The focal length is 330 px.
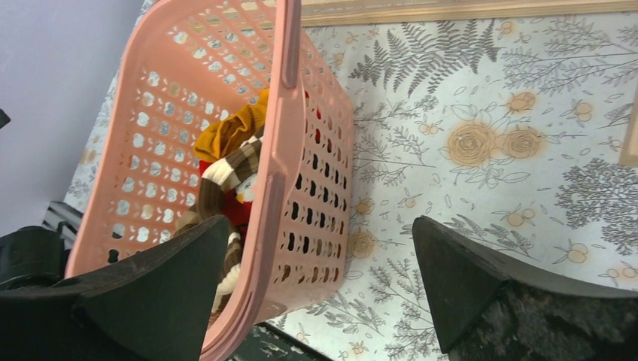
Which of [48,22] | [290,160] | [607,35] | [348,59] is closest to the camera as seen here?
[290,160]

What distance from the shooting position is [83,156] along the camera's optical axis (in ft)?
2.192

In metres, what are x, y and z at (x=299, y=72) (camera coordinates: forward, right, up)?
(0.218, -0.015, 0.075)

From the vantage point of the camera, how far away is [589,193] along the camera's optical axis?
9.82 inches

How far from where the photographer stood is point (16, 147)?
0.625 m

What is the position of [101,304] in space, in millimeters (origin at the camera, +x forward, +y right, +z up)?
(66, -45, -25)

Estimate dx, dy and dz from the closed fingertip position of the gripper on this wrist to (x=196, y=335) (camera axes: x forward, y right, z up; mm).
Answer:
(-35, -43, -35)

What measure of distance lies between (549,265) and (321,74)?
240 mm

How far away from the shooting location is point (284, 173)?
0.201 m

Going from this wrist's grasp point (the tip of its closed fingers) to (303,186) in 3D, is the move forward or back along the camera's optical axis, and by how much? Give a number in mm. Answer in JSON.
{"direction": "forward", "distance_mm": 93}

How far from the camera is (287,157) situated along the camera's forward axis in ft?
0.665

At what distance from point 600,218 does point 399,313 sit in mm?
175

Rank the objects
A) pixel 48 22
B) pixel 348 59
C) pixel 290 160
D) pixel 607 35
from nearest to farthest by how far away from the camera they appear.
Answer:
pixel 290 160
pixel 607 35
pixel 348 59
pixel 48 22

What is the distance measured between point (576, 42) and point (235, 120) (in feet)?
1.066

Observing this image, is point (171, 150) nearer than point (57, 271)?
Yes

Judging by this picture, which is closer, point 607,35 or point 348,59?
point 607,35

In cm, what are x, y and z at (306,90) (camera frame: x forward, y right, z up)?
(25.4, -1.2, 7.3)

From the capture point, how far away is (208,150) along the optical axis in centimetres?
33.5

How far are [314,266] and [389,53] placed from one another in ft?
0.832

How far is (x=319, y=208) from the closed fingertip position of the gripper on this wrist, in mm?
116

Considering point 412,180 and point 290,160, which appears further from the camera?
point 412,180

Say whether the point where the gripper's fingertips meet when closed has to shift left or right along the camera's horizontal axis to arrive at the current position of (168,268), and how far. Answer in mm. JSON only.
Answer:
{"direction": "left", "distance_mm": 44}

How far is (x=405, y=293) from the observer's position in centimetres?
29.7

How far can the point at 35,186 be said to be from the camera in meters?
0.663

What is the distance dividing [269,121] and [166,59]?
0.663ft

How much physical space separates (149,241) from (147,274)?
0.265 metres

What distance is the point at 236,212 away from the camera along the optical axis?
289 millimetres
